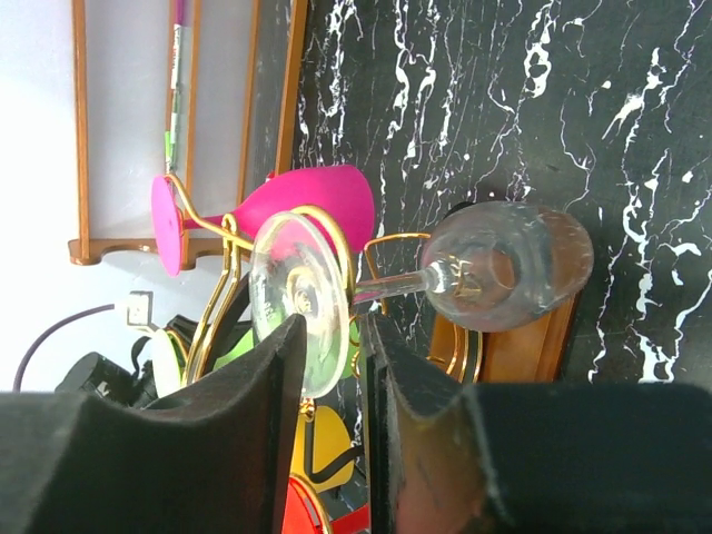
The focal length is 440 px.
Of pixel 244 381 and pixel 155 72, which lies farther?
pixel 155 72

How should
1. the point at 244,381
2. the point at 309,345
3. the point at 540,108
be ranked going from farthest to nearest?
the point at 540,108 → the point at 309,345 → the point at 244,381

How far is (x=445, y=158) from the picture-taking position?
17.82 inches

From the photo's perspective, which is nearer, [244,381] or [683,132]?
[244,381]

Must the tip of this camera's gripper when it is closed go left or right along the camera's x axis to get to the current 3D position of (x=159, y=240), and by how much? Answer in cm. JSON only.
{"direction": "left", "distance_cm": 14.4}

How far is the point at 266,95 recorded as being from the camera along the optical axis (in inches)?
29.90

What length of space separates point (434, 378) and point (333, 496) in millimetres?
699

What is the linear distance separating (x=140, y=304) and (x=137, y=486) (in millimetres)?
572

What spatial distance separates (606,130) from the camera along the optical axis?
1.068 ft

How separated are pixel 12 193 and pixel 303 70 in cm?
48.0

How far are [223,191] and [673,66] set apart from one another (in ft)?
2.365

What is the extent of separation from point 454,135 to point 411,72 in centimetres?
10.0

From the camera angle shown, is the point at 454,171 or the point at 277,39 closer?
the point at 454,171

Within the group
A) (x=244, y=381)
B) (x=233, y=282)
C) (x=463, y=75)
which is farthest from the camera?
(x=463, y=75)

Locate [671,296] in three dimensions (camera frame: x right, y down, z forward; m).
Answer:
(0.219, 0.018, 0.301)

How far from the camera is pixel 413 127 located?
0.487 m

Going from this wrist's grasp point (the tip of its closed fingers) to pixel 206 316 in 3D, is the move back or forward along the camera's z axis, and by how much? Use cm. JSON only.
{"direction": "forward", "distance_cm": 10.2}

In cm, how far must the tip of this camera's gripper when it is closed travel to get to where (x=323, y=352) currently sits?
1.2

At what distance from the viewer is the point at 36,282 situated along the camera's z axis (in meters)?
0.713

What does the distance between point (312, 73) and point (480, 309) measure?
538 mm

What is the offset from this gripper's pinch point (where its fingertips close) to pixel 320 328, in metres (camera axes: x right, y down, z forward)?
(-0.004, 0.003, 0.004)

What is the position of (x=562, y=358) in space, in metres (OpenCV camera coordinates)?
(0.173, 0.074, 0.365)

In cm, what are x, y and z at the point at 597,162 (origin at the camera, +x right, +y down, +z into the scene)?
(18.5, -8.3, 33.3)

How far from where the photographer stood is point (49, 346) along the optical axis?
2.470ft

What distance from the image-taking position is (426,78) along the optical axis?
0.465 m

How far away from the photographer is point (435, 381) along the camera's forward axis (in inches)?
3.43

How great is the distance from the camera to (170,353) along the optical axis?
0.328 m
